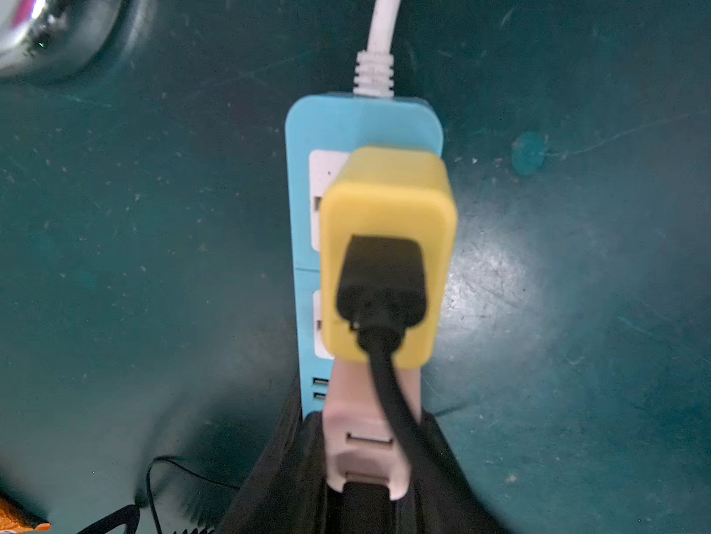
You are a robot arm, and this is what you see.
<question>Where along the depth axis is the point at <561, 222>, counting from the camera?</question>
<answer>12.6 cm.</answer>
<question>How far does the point at <79, 72> sit from the light-blue rectangular plastic power strip at <332, 125>?</question>
<answer>12.5 cm or so.</answer>
<question>How far is the point at <31, 42> to the point at <88, 378>?</question>
<answer>They're about 20.7 cm apart.</answer>
<question>How far back from the light-blue rectangular plastic power strip at <332, 125> is the point at <597, 378> along the optical axis?</question>
<answer>Just about 7.1 cm.</answer>
<question>please estimate depth for the point at <88, 378></question>
<answer>Estimated at 22.3 cm.</answer>
<question>How much is the distance from the point at <561, 222> to the point at <597, 378>?</question>
<answer>9.0 cm</answer>
<question>What's the distance to the point at <85, 134> from the camera position?</question>
<answer>Maybe 14.1 cm.</answer>
